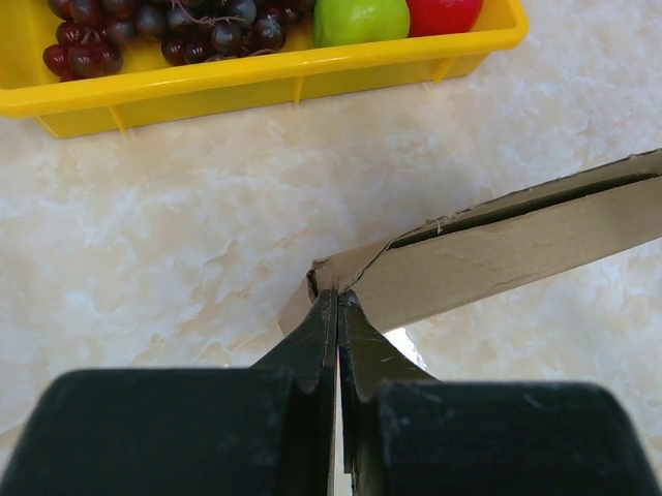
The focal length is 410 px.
Would shoving the cardboard box near (545,229) rightward bring it closer to the middle of the picture?
a: yes b: no
b
Would the yellow tray near (152,92) be on the right or left hand side of a person looking over the camera's shoulder?
a: left b: right
a
To drag the cardboard box near (545,229) away from the centre of the photo, which way should it be pulled, right or left?
a: left b: right
b
Suppose a camera move to centre the yellow tray near (152,92) is too large. Which side of centre will the yellow tray near (152,92) end up on, left or right?
a: right b: left
a
